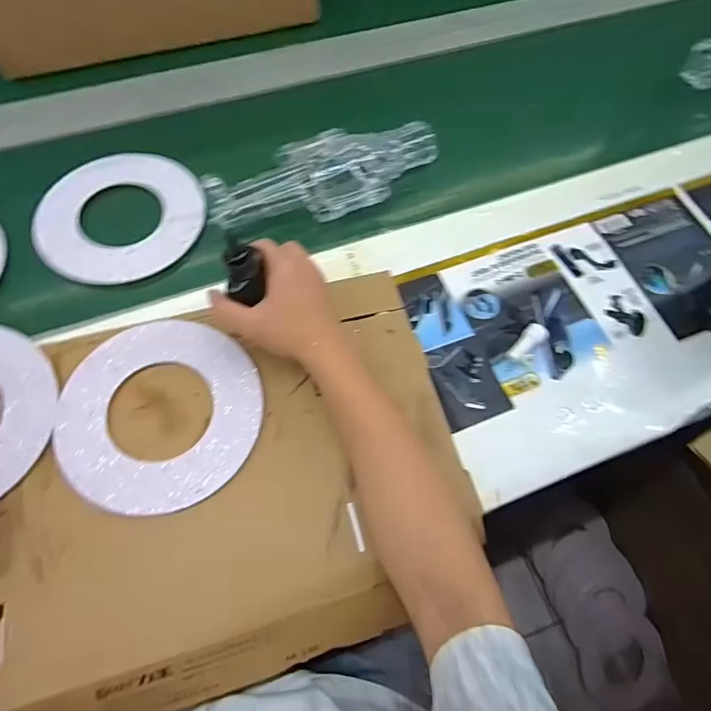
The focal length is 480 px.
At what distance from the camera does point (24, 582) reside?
0.416m

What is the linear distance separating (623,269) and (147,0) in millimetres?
785

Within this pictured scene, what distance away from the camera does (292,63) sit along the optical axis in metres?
0.852

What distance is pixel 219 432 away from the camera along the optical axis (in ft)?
1.553

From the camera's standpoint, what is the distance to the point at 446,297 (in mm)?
566

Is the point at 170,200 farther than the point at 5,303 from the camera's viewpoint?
Yes

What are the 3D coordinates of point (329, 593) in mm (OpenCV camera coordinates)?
(-25, 230, 468)

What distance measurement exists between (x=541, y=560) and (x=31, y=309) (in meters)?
1.094

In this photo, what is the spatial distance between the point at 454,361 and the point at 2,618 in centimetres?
47.3

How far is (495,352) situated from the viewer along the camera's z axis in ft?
1.749

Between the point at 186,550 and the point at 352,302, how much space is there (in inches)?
11.76

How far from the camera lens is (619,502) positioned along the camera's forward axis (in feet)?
3.380

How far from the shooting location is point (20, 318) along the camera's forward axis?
0.511m

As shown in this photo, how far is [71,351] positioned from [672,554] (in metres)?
1.064

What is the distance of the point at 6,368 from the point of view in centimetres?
48.5

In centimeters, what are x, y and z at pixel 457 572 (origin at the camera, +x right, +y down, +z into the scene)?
(8.0, 17.2, 38.2)

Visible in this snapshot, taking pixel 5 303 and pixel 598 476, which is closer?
pixel 5 303

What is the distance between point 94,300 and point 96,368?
0.295 feet

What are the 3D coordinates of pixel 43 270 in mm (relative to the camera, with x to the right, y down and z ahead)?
(-356, -97, 552)

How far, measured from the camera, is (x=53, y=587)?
417mm

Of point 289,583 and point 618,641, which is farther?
point 618,641

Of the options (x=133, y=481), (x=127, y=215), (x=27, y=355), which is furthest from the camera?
(x=127, y=215)

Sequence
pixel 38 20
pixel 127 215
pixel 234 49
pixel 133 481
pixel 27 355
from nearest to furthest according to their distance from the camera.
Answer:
1. pixel 133 481
2. pixel 27 355
3. pixel 127 215
4. pixel 38 20
5. pixel 234 49
